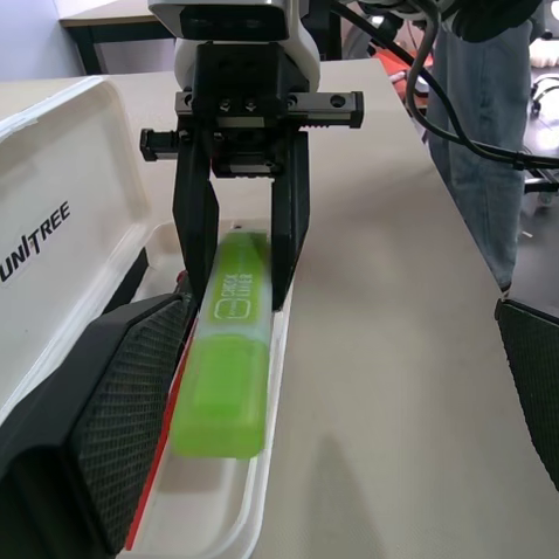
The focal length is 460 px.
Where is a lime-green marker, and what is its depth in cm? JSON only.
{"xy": [221, 404], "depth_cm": 13.3}
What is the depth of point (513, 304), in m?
0.098
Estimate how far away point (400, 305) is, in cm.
22.8
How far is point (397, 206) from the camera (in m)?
0.316
